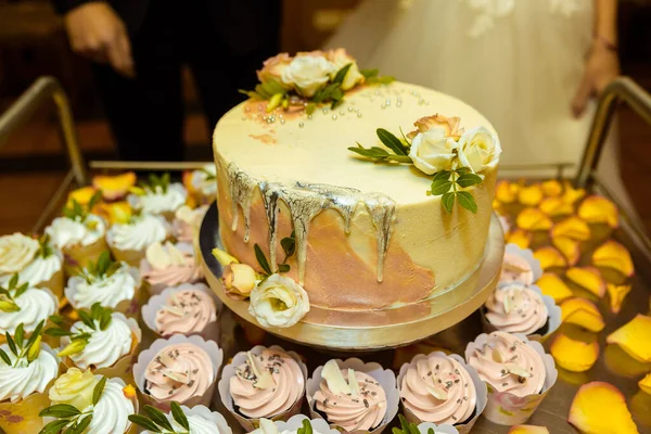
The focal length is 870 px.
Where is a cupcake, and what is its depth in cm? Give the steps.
Position in the image: (511, 374)
Opposite edges: (493, 332), (530, 417)
Size in the image = √((530 − 493)² + (417 − 332)²) = 93 px
True size ≈ 8.2 cm
Distance = focal length × true size / size in the image = 870 × 8.2 / 93 = 76.7 cm
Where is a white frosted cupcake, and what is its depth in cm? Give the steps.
Position in the image: (100, 343)
Opposite edges: (46, 332), (137, 349)
Size in the image = √((137 − 46)² + (349 − 332)²) = 93 px
True size ≈ 8.4 cm
Distance = focal length × true size / size in the image = 870 × 8.4 / 93 = 78.6 cm
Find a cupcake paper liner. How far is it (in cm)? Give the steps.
Position in the image: (509, 400)
Opposite edges: (508, 424), (525, 336)
Size in the image = √((525 − 508)² + (424 − 336)²) = 90 px
True size ≈ 7.8 cm
Distance = focal length × true size / size in the image = 870 × 7.8 / 90 = 75.4 cm
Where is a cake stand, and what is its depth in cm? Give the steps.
Position in the image: (371, 320)
Opposite edges: (213, 290), (477, 307)
Size in the image = √((477 − 213)² + (307 − 290)²) = 265 px
True size ≈ 22.2 cm
Distance = focal length × true size / size in the image = 870 × 22.2 / 265 = 72.9 cm
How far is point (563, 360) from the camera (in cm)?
82.2
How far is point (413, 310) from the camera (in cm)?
73.0
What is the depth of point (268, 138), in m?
0.775
